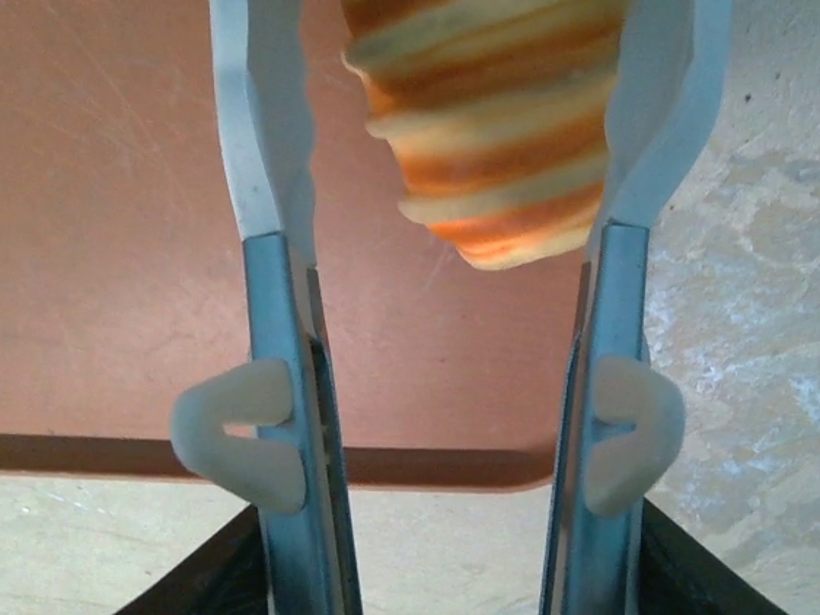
Relative to my fingers, the brown tray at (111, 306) is on my left.
Measured from the fingertips in the gripper frame, the ridged golden roll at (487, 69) lies 0.7 cm right, 6.4 cm up and 5.6 cm forward.
The remaining forward travel before the fingers are even with the brown tray is 9.2 cm.
